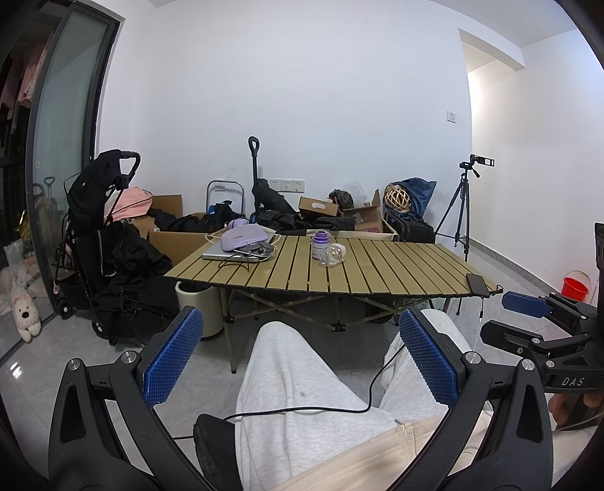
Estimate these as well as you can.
Point to the lilac pouch.
(245, 238)
Looking at this photo, what's the depth of the spot at pixel (385, 157), in mm? No need to be exact. Leave out the unit.
1510
Do you see a slatted folding table anywhere? Reply YES or NO.
YES.
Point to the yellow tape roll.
Not found.
Does this frame include the tripod? Reply YES or NO.
YES.
Camera-to-black phone range, in mm? No need to be exact. Leave out the unit.
627
how far the spot at pixel (437, 226) from the spot at pixel (455, 92)
(Unit: mm) No need to be exact. Leave out the unit.
1181
